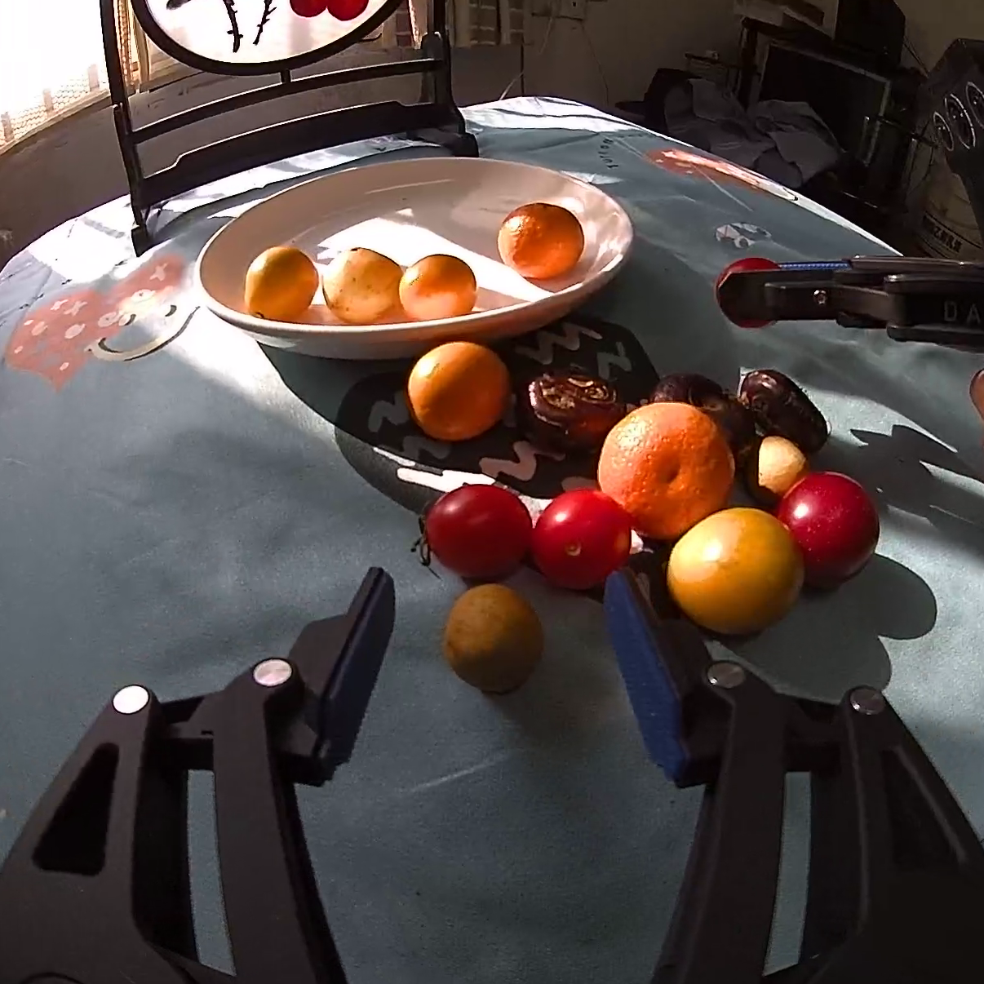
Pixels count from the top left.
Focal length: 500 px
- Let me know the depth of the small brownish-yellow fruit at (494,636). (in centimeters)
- Around 12.0 cm
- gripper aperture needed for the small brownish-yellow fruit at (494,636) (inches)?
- Around 1.1 in
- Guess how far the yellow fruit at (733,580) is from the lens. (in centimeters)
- Around 12.0 cm
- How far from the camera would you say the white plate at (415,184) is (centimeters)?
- Around 34.9 cm
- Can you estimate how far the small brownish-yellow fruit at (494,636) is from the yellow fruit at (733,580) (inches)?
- Around 2.6 in
